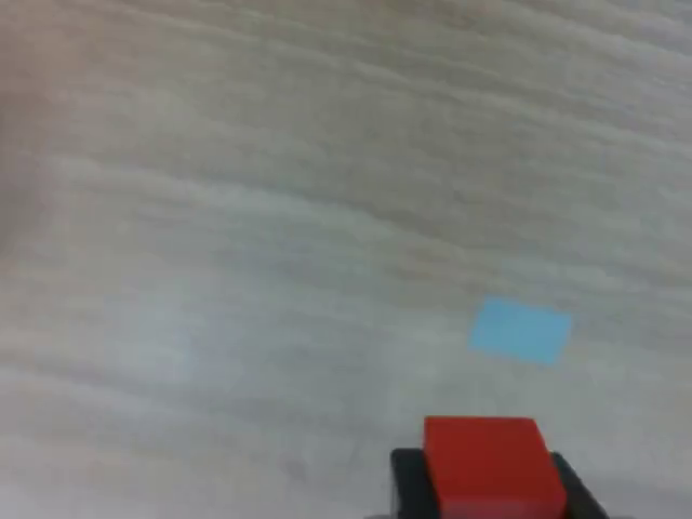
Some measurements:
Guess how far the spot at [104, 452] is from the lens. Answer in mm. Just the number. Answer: 233
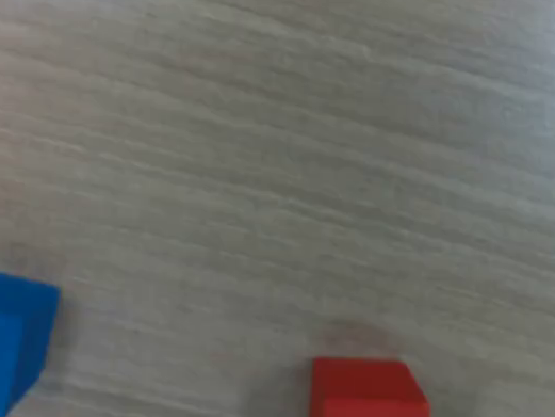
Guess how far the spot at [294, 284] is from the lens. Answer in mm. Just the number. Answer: 173
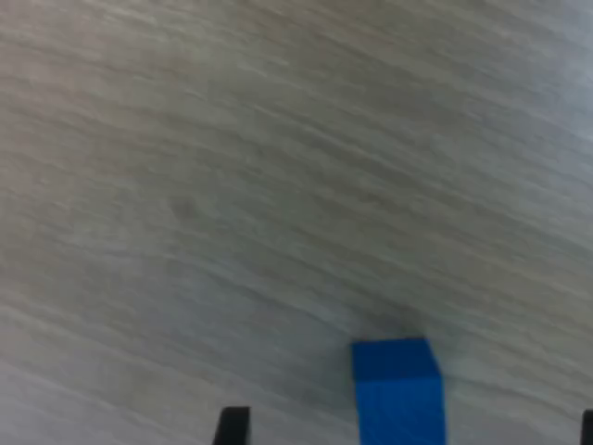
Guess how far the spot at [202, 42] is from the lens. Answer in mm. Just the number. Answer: 167
